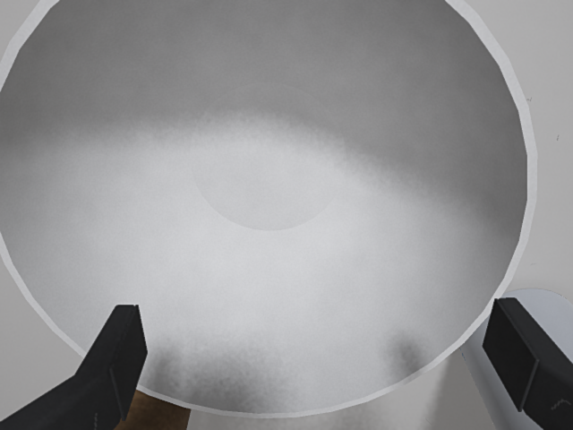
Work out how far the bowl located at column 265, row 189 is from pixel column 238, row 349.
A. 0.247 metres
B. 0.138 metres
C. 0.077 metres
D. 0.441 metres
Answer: C. 0.077 metres
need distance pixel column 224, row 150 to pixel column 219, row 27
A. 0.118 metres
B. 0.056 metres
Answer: B. 0.056 metres
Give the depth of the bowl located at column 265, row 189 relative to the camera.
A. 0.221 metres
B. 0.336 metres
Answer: A. 0.221 metres
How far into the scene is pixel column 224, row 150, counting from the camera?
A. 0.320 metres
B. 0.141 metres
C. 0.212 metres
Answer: C. 0.212 metres
